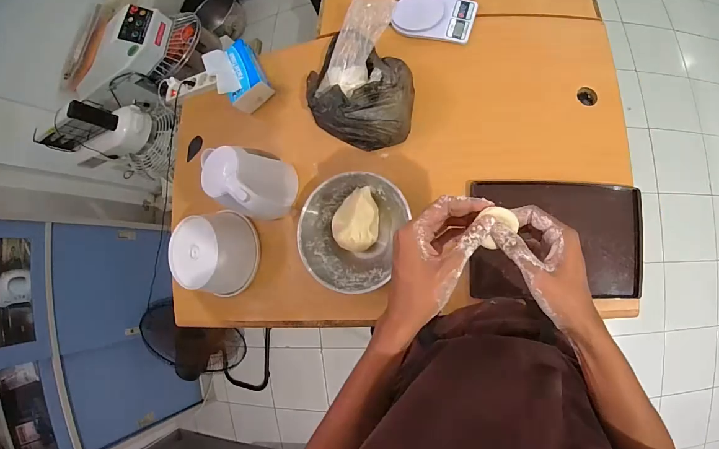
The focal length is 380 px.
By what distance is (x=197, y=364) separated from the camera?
4.873 feet

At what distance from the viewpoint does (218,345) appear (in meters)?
1.588

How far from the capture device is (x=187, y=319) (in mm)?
967

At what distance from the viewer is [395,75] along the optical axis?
742 millimetres

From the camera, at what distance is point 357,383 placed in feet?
1.193

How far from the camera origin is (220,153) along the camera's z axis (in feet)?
2.437

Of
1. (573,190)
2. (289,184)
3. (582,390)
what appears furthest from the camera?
(289,184)

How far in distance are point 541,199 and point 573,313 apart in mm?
496

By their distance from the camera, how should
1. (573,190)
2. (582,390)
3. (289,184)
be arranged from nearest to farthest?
(582,390), (573,190), (289,184)

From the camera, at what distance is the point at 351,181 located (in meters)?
0.787

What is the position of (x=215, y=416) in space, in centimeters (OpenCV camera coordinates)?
(-78.7, 91.9, 167.8)

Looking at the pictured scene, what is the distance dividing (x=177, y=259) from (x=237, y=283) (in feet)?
0.551

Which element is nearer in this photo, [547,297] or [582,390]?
[547,297]

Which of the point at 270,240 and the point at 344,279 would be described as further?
the point at 270,240

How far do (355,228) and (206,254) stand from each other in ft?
1.127

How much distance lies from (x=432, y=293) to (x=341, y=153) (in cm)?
59.3

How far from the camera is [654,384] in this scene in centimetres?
111.0

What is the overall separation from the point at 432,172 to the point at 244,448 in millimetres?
1600

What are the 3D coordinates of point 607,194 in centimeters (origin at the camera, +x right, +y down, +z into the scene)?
(51.2, -8.3, 68.2)

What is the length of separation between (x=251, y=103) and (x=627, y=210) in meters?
0.916

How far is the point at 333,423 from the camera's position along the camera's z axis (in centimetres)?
36.7

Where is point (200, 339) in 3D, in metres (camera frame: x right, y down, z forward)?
(-0.716, 0.460, 1.513)

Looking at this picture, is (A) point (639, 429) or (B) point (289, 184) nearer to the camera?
(A) point (639, 429)
